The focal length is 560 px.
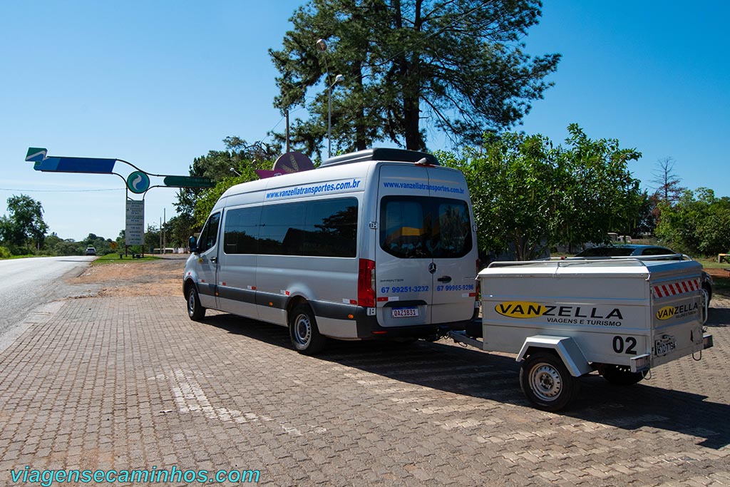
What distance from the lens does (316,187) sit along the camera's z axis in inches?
328

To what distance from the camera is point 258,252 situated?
31.6 feet

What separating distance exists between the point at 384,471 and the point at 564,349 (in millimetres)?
2222

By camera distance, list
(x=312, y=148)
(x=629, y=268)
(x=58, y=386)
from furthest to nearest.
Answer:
(x=312, y=148), (x=58, y=386), (x=629, y=268)

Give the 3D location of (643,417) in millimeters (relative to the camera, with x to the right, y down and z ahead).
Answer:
(2729, 1705, 5484)

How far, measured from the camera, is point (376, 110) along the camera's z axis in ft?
66.4

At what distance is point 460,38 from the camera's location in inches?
763

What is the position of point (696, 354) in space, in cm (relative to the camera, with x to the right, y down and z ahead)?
(475, 160, 802)

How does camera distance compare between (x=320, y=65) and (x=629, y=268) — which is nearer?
(x=629, y=268)

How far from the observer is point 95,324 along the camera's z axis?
11.8 m

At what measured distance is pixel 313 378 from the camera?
23.1ft

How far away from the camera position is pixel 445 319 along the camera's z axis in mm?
7703

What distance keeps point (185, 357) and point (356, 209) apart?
135 inches

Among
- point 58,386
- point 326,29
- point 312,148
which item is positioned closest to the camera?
point 58,386

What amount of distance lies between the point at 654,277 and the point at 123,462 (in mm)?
4756

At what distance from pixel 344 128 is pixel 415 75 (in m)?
4.27

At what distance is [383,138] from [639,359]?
1869cm

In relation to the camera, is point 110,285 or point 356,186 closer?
point 356,186

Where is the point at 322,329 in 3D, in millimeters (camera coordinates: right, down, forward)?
(-597, 1205, 7879)

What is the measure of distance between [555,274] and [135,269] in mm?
29737

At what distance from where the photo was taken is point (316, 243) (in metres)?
8.11

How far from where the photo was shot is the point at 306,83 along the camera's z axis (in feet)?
83.7

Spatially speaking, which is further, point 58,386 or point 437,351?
point 437,351
